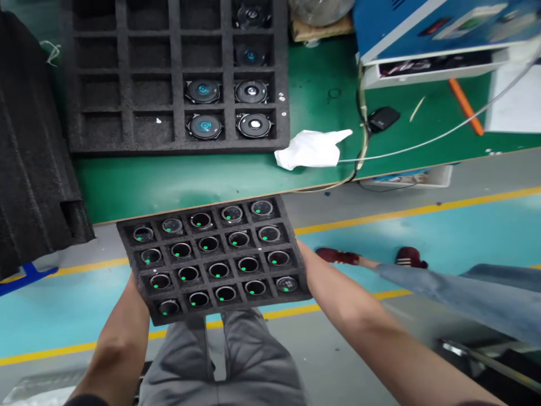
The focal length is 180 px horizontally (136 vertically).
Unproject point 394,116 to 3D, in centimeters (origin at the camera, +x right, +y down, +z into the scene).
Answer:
(17.6, -18.1, 39.3)

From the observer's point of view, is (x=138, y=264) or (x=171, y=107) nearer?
(x=171, y=107)

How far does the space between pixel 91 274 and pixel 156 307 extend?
876 millimetres

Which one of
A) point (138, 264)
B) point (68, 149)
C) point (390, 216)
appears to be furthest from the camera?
point (390, 216)

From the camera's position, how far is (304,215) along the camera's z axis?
129.8 cm

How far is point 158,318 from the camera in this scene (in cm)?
33.4

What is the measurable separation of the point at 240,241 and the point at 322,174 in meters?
0.227

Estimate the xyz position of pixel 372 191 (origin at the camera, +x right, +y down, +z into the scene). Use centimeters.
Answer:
(51.5, -8.5, 133.4)

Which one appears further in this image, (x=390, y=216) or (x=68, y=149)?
(x=390, y=216)

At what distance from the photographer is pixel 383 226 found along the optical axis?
1422 millimetres

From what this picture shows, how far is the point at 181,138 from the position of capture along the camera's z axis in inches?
9.22

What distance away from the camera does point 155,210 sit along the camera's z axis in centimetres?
26.7

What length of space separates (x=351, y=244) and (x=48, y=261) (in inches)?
70.23

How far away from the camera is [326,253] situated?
4.174 feet

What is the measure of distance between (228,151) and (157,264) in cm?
33.8

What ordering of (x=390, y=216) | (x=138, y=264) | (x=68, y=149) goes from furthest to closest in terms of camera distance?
1. (x=390, y=216)
2. (x=138, y=264)
3. (x=68, y=149)

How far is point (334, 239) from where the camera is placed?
1.392m

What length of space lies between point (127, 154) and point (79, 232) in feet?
0.560

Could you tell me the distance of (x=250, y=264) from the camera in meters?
0.415

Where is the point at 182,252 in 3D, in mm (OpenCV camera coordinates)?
(-184, 143, 359)

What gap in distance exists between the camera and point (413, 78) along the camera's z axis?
384 millimetres

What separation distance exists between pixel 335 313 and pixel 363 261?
0.947 metres
